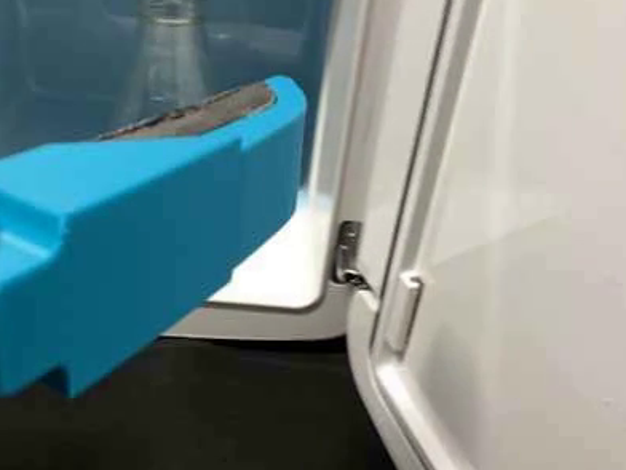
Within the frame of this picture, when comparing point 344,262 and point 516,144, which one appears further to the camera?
point 344,262

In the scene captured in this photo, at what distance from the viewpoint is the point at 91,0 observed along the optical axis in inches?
17.54

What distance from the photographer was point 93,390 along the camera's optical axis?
12.38 inches

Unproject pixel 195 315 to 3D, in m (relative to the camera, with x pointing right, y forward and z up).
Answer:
(-0.058, 0.340, -0.040)

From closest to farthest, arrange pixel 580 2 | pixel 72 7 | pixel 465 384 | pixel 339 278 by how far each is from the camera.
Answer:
pixel 580 2, pixel 465 384, pixel 339 278, pixel 72 7

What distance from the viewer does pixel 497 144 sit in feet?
0.716

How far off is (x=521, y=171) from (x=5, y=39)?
354 mm

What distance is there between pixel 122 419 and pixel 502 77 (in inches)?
8.30

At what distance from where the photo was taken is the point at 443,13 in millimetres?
227

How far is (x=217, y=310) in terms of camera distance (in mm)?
338

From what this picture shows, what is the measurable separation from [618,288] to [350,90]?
13.3 cm

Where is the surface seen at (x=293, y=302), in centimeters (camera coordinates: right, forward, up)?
(-1.0, 33.9, -3.3)

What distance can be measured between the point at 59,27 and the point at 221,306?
9.63 inches

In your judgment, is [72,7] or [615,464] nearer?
[615,464]

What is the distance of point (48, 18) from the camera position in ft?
1.471

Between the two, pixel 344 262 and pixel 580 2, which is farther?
pixel 344 262

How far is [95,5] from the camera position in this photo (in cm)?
44.7

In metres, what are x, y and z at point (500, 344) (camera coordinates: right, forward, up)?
(0.059, 0.230, -0.035)

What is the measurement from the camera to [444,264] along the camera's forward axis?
254 mm

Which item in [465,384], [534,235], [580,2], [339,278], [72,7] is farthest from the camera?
[72,7]

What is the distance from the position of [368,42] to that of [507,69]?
72mm

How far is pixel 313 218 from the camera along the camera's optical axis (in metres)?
0.370

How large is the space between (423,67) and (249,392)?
169mm
